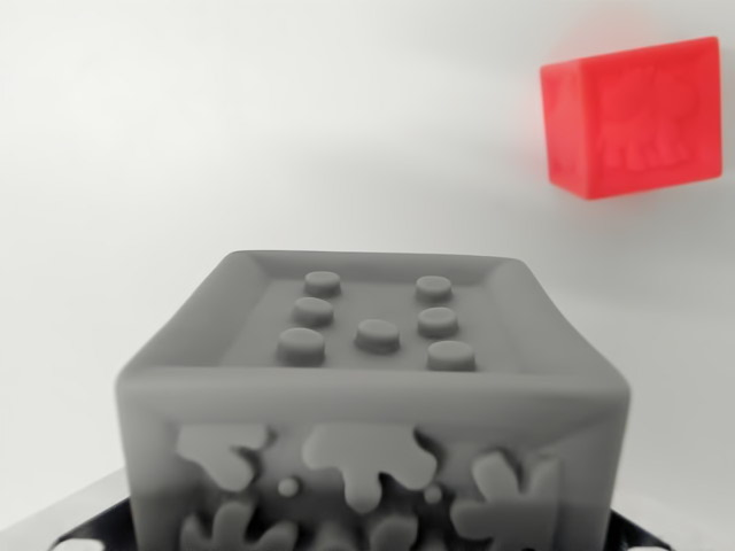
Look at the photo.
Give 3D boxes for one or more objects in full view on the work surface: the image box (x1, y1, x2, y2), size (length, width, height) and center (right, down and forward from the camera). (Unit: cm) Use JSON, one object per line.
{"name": "red rubber block", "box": [541, 37, 722, 199], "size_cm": [5.7, 5.4, 5.3], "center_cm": [10.9, -6.8, 25.1]}

